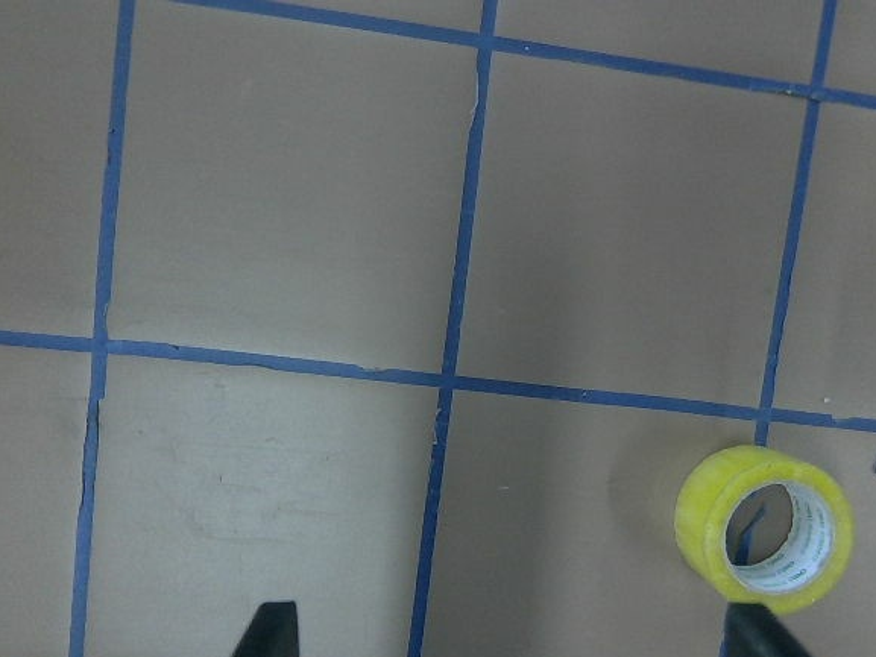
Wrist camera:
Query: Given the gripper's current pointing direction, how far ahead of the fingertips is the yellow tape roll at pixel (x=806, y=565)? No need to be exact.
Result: 34 cm
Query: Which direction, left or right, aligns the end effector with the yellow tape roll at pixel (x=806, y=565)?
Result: right
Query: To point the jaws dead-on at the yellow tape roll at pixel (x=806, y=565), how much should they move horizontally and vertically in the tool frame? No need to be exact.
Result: right: 24 cm, down: 12 cm
